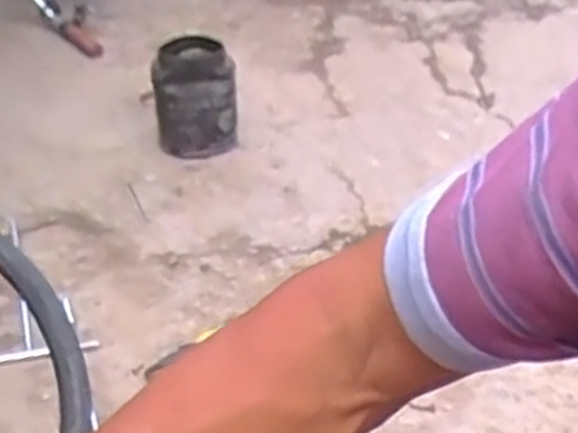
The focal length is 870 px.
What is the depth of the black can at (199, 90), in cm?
152.0
